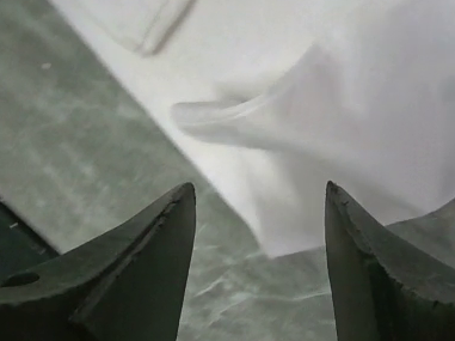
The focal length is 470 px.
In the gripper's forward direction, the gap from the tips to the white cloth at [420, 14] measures 0.057 m.
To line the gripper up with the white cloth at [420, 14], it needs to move 0.056 m right.
